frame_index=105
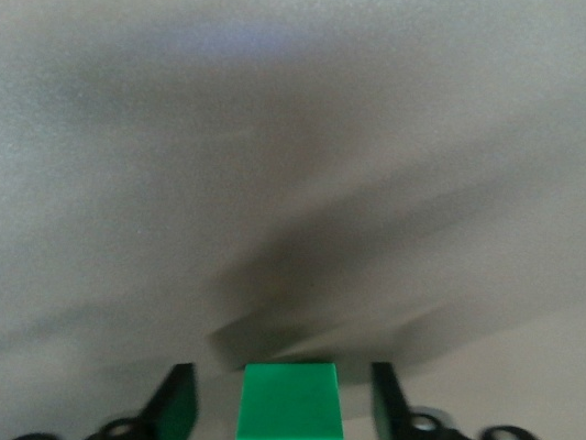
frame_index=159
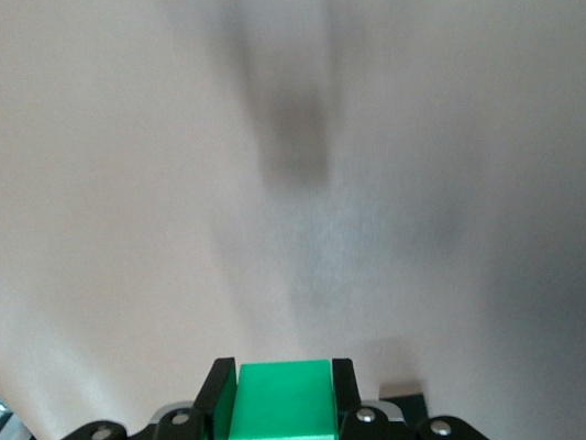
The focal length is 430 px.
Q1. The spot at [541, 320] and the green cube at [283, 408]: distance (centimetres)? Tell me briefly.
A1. roughly 22.3 cm

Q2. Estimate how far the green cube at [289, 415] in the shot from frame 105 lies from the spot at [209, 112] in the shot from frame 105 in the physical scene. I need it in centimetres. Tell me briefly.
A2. roughly 10.7 cm

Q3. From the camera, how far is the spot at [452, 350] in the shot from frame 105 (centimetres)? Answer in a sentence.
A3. It's roughly 16.9 cm from the lens.

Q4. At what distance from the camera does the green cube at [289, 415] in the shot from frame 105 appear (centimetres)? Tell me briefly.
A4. 15.0 cm.

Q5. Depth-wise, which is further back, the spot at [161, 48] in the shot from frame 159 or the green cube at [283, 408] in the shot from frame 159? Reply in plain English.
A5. The spot at [161, 48] in the shot from frame 159, by depth.

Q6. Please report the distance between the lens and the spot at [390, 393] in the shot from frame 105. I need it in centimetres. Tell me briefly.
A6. About 12.9 cm from the camera.

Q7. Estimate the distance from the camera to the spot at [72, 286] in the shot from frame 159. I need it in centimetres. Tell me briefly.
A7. 28.7 cm or so.

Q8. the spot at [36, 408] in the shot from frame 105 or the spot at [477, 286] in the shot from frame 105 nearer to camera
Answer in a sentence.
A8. The spot at [477, 286] in the shot from frame 105 sits closer.

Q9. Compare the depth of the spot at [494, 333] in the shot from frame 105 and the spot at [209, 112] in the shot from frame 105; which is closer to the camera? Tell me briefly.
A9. Closer: the spot at [209, 112] in the shot from frame 105

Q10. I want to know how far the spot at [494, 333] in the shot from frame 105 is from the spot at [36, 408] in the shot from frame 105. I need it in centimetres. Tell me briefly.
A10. About 19.1 cm apart.

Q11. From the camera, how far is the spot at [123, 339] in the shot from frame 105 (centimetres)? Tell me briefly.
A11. Roughly 16.6 cm from the viewpoint.

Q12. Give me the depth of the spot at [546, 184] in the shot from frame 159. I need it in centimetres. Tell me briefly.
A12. Estimated at 23.3 cm.

